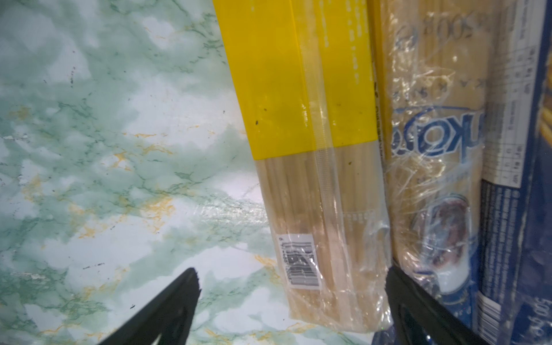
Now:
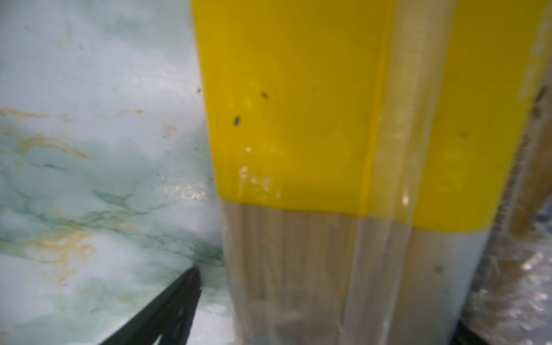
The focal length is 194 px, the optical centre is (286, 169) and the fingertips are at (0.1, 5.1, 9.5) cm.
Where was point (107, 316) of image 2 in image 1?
[179, 254]
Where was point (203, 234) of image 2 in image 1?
[230, 192]
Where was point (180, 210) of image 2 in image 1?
[217, 179]
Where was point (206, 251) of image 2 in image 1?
[232, 204]
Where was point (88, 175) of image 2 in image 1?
[173, 163]
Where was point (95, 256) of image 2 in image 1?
[174, 212]
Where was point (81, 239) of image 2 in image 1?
[168, 202]
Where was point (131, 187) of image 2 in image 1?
[193, 167]
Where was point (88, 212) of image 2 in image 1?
[171, 185]
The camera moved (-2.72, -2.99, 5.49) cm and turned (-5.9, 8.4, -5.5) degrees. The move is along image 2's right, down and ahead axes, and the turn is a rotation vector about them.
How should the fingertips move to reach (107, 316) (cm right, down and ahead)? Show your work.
Match in image 1: (179, 254)
Lens distortion: small
Without the rotation = (179, 254) rotated by (5.9, -8.4, 5.5) degrees = (136, 226)
Shift in y = 226 − 316 = -90 px
Pixels from centre = 226 − 169 = 57 px
Depth = (focal length × move down − pixels from centre × move ahead) / shift = (194 × (-2.99) − 57 × 5.49) / (-90) = (-580.06 − 312.93) / (-90) = -892.99 / (-90) = 9.9 cm
Right of the camera ≈ -9.2 cm
Down from the camera ≈ 7.1 cm
Offset = (right, down, depth) − fingertips = (-9.2, 7.1, 9.9) − (0.1, 5.1, 9.5) = (-9.3, 2.0, 0.4) cm
Between the fingers? no
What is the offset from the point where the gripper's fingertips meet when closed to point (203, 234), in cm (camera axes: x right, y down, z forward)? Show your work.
Match in image 1: (230, 192)
Lens distortion: small
Without the rotation = (230, 192) rotated by (5.9, -8.4, 5.5) degrees = (197, 165)
Shift in y = 165 − 234 = -69 px
Pixels from centre = 165 − 169 = -4 px
Depth = (focal length × move down − pixels from centre × move ahead) / shift = (194 × (-2.99) − (-4) × 5.49) / (-69) = (-580.06 − (-21.96)) / (-69) = -558.1 / (-69) = 8.1 cm
Right of the camera = (x − centre x) × depth / focal length = (203 − 286) × 8.1 / 194 = -3.5 cm
Down from the camera = (y − centre y) × depth / focal length = (234 − 169) × 8.1 / 194 = 2.7 cm
Offset = (right, down, depth) − fingertips = (-3.5, 2.7, 8.1) − (0.1, 5.1, 9.5) = (-3.6, -2.4, -1.4) cm
Between the fingers? no
